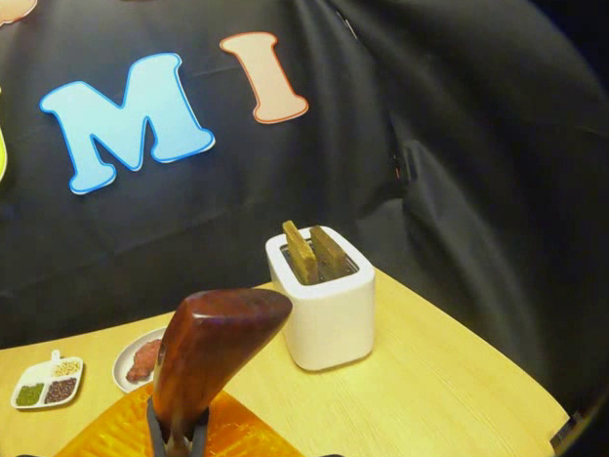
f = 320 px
| the white toaster near (325, 302) z distance from camera | 37.1 cm |
| the wooden spoon near (207, 352) z distance from camera | 7.4 cm |
| point (41, 340) z distance from camera | 55.7 cm |
| point (276, 341) z distance from camera | 51.4 cm |
| point (236, 299) z distance from camera | 8.1 cm |
| point (153, 157) z distance from camera | 63.9 cm |
| point (258, 355) vs point (183, 290) nearer | Point (258, 355) |
| point (67, 441) depth | 26.0 cm |
